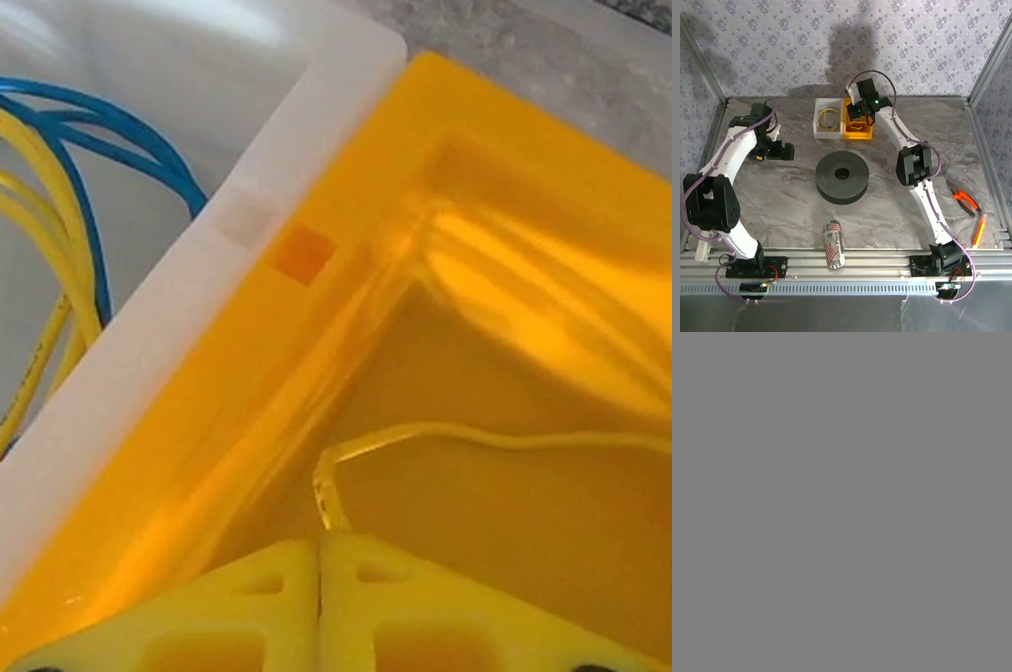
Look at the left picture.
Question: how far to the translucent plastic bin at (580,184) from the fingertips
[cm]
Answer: 5.8 cm.

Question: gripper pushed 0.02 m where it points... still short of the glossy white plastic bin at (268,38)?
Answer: Yes.

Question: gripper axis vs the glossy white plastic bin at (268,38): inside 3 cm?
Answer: No.

